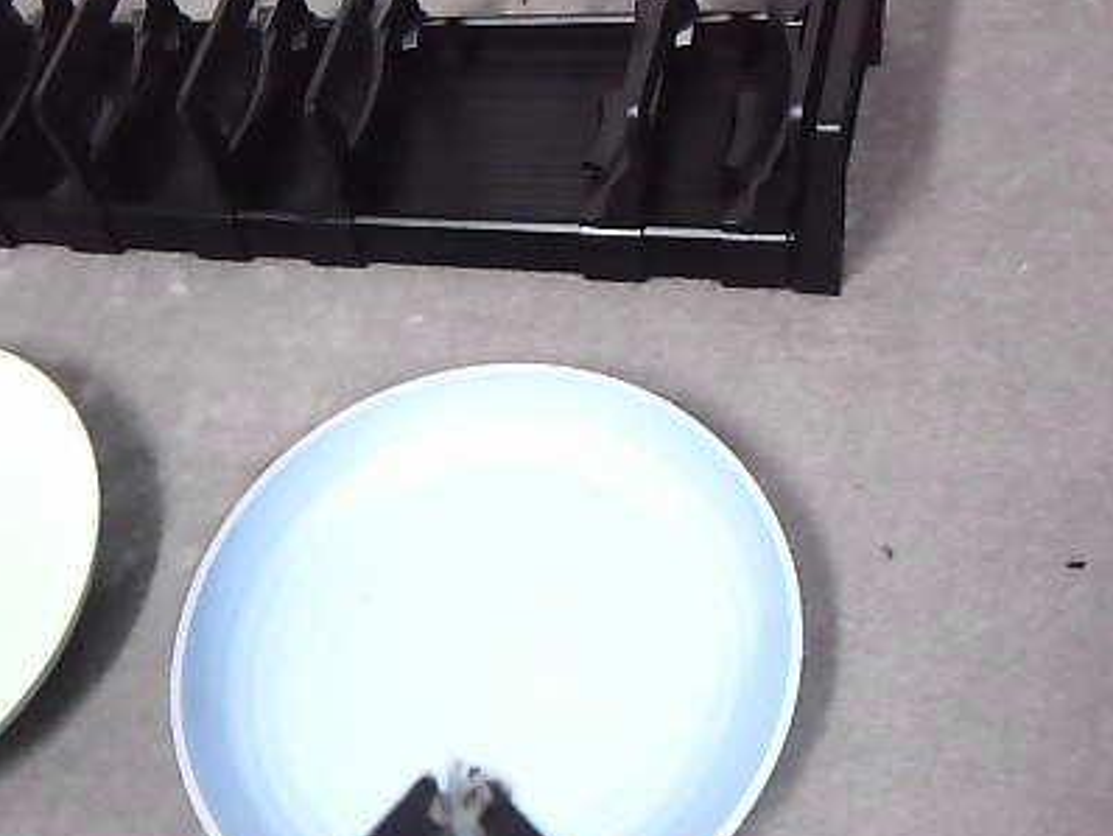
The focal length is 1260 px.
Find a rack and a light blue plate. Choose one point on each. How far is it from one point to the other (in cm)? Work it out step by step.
Rack: at (672, 138), depth: about 47.7 cm
Light blue plate: at (515, 571), depth: about 42.3 cm
Gap in the image plane: about 17.4 cm
Depth gap = 47.7 - 42.3 = 5.4 cm
Distance = sqrt(gap in the image plane^2 + depth gap^2) = sqrt(17.4^2 + 5.4^2) = 18.2 cm
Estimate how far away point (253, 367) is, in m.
0.49
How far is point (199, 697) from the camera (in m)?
0.42
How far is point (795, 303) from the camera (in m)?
0.44
